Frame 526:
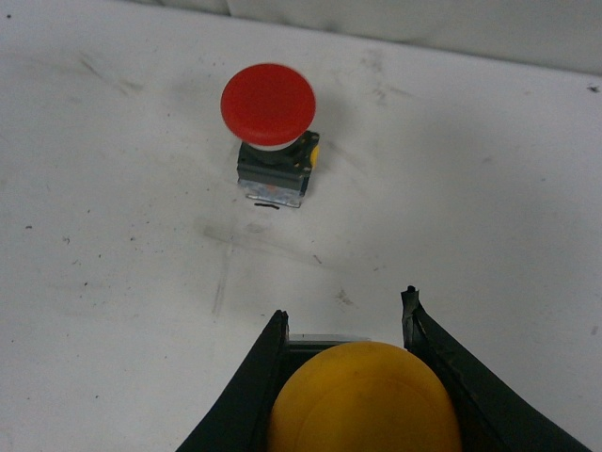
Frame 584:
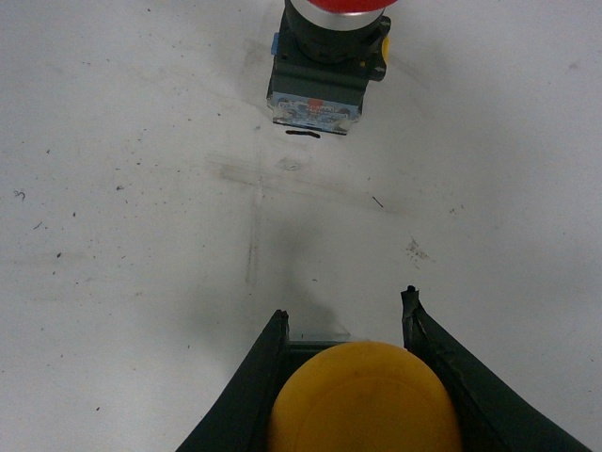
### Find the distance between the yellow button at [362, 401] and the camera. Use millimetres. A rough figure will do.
The distance from the camera to the yellow button at [362, 401] is 67 millimetres.

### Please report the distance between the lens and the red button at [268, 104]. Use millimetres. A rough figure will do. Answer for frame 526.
From the lens, the red button at [268, 104] is about 149 millimetres away.

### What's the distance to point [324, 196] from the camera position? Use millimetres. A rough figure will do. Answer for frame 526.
Relative to the camera, point [324, 196] sits at a depth of 217 millimetres.

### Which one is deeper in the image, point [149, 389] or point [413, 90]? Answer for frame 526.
Of point [413, 90] and point [149, 389], the camera is farther from point [413, 90].

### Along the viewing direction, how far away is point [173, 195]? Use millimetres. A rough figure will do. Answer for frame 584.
The camera depth at point [173, 195] is 149 millimetres.

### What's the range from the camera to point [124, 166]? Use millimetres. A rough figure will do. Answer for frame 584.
The range from the camera to point [124, 166] is 150 millimetres.

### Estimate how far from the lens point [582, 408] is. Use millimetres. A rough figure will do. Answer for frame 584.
Along the camera's viewing axis, point [582, 408] is 147 millimetres out.

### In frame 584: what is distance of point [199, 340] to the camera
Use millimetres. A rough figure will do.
The estimated depth of point [199, 340] from the camera is 140 millimetres.

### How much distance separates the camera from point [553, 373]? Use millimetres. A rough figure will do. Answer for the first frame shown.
The camera's distance to point [553, 373] comes out to 188 millimetres.

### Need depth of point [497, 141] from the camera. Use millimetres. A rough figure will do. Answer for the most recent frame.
In camera coordinates, point [497, 141] has a depth of 165 millimetres.

